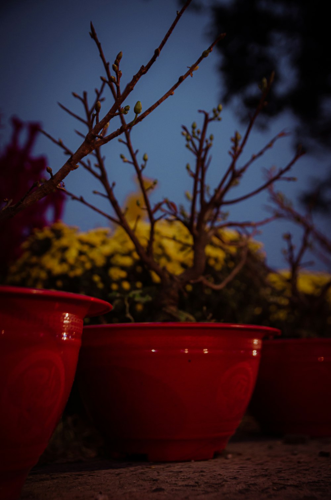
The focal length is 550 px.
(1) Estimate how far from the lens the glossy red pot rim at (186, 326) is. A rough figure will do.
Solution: around 35 inches
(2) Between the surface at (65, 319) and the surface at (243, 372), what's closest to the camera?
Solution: the surface at (65, 319)
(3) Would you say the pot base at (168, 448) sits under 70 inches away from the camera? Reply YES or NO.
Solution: YES
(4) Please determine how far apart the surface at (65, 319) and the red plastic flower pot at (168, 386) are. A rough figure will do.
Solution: around 10 inches
